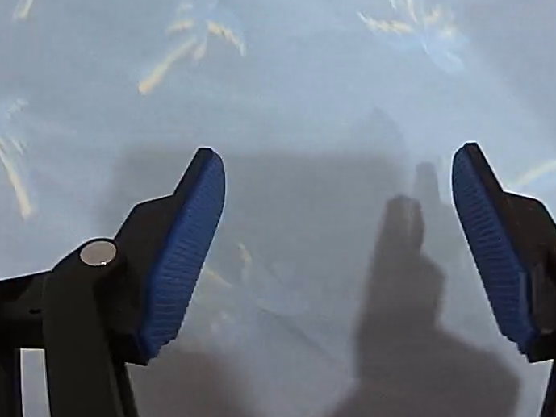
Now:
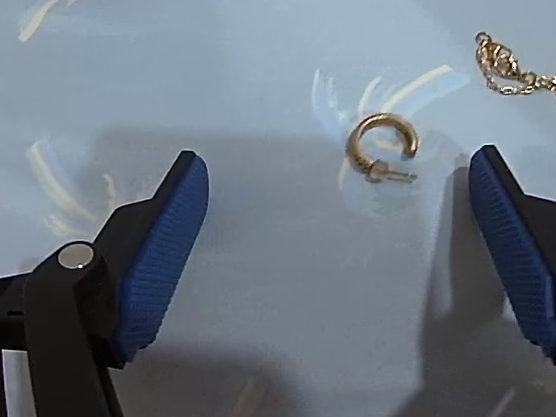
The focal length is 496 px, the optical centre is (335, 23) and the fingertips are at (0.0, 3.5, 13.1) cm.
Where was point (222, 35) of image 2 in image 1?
[354, 114]
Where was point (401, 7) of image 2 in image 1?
[517, 100]
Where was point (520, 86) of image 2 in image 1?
out of view
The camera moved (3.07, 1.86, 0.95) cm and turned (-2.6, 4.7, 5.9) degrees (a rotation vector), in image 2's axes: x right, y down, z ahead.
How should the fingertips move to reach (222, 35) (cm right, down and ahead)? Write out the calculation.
Same point in image 1: (354, 114)
Lens distortion: small
Corrected for the turn = (354, 114) rotated by (2.6, -4.7, -5.9) degrees = (321, 91)
Disparity in x = 321 − 222 = 99 px
Pixels from centre = 321 − 335 = -14 px
Depth = (focal length × move right − pixels from centre × move ahead) / disparity = (496 × 3.07 − (-14) × 0.95) / 99 = (1522.72 − (-13.3)) / 99 = 1536.02 / 99 = 15.5 cm
Right of the camera = (x − centre x) × depth / focal length = (222 − 335) × 15.5 / 496 = -3.5 cm
Down from the camera = (y − centre y) × depth / focal length = (35 − 23) × 15.5 / 496 = 0.4 cm
Offset = (right, down, depth) − fingertips = (-3.5, 0.4, 15.5) − (0.0, 3.5, 13.1) = (-3.5, -3.1, 2.4) cm
Is that point where the fingertips would close? no
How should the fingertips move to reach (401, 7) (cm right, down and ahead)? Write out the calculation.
Same point in image 1: (517, 100)
Lens distortion: too large to triangulate
Depth by eye ≈ 16.0 cm
Right of the camera = (x − centre x) × depth / focal length = (401 − 335) × 16.0 / 496 = 2.1 cm
Down from the camera = (y − centre y) × depth / focal length = (7 − 23) × 16.0 / 496 = -0.5 cm
Offset = (right, down, depth) − fingertips = (2.1, -0.5, 16.0) − (0.0, 3.5, 13.1) = (2.1, -4.0, 2.9) cm
Is that point where the fingertips would close? no
